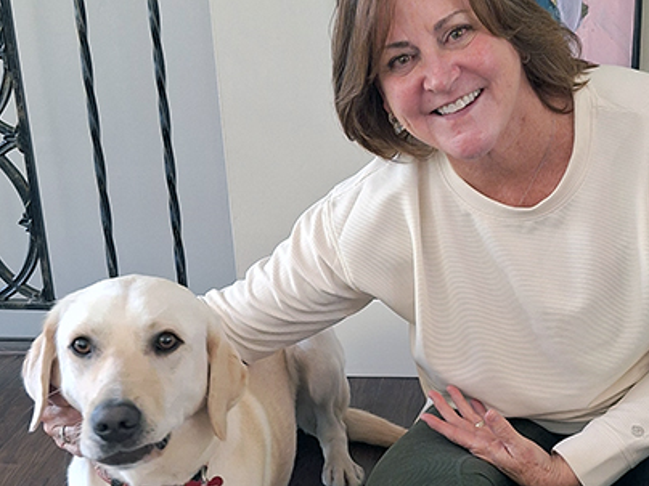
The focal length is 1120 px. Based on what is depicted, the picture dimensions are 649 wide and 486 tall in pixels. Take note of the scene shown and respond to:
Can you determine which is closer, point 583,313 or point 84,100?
point 583,313

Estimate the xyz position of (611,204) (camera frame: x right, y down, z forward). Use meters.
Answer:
(0.37, -0.05, 1.44)

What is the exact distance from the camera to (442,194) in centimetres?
152

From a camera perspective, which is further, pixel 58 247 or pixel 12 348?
pixel 58 247

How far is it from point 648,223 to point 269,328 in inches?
21.8

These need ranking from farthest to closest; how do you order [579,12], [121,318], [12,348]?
[12,348], [579,12], [121,318]

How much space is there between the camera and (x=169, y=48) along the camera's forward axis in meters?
3.05

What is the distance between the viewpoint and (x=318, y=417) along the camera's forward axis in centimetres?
198

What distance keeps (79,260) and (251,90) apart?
4.30ft

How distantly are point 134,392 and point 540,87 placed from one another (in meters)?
0.66

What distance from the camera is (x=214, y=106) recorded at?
307 cm

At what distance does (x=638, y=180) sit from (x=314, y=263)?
18.3 inches

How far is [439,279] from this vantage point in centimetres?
154

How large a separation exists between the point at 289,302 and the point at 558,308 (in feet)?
1.25

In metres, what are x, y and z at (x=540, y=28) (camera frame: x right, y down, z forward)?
(0.27, -0.27, 1.42)

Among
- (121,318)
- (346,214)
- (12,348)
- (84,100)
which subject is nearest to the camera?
(121,318)

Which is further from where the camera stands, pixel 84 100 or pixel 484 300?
pixel 84 100

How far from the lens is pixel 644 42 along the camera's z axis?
6.82 feet

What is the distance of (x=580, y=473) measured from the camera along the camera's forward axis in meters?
1.45

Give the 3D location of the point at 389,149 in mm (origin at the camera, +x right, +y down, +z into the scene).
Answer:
(90, -127, 1540)

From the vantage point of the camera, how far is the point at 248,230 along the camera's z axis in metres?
2.35

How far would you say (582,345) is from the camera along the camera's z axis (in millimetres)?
1503

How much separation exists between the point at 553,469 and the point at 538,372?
0.47 feet
